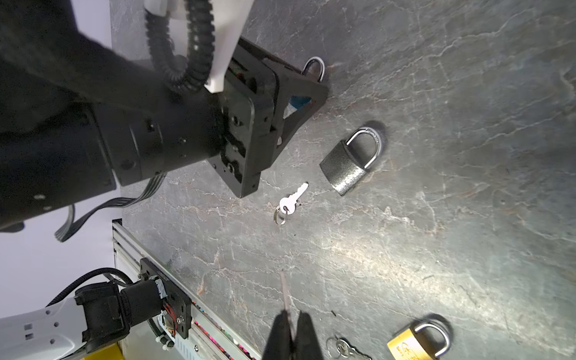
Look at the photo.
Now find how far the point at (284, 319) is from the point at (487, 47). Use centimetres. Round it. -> 17 centimetres
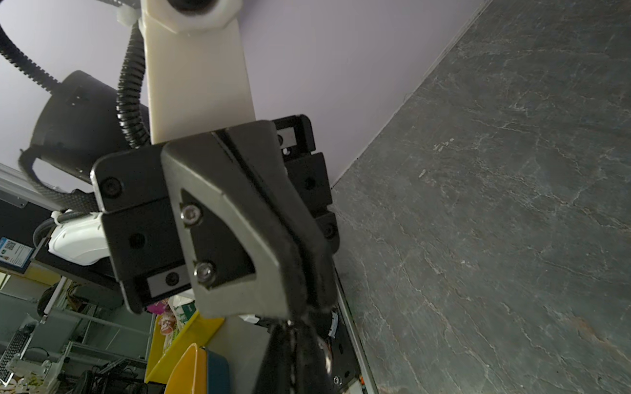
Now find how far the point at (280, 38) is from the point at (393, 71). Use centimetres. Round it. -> 24 centimetres
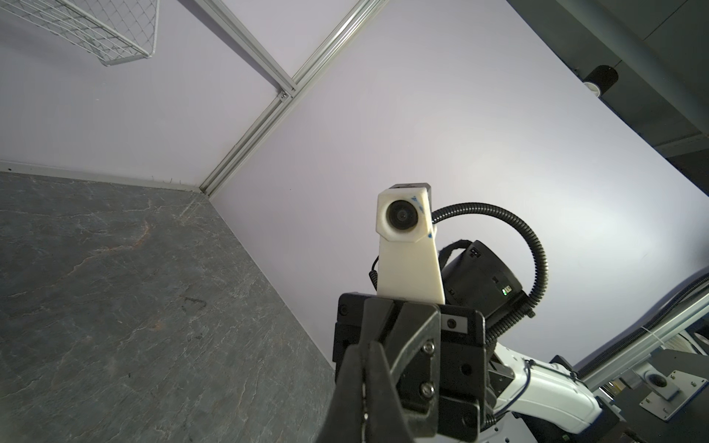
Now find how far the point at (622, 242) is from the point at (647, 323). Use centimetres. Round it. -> 19 centimetres
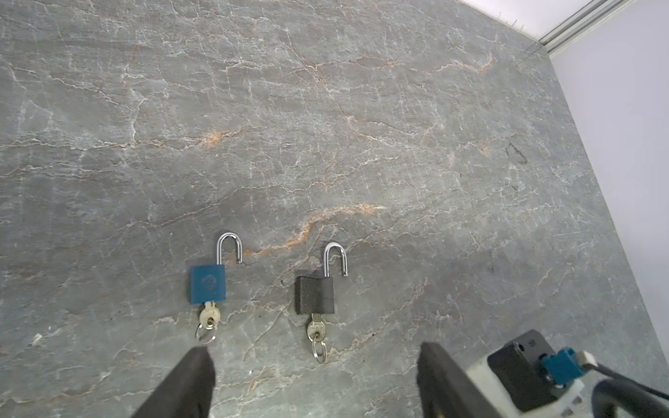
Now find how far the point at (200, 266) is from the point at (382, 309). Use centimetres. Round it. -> 17 centimetres
